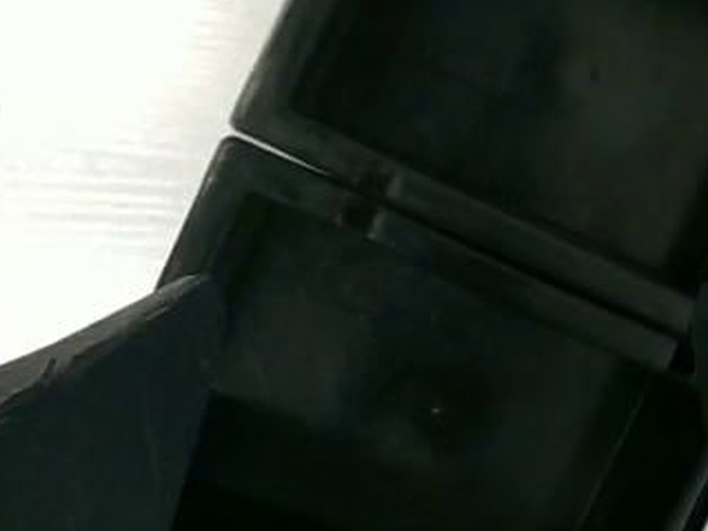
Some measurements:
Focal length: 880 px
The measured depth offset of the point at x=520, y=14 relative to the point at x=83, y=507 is 15.9 cm.
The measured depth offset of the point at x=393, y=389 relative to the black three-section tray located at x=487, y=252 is 5.8 cm.
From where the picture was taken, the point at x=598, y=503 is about 29.6 cm away.
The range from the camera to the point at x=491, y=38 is 27.0 cm.
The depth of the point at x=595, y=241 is 28.3 cm.
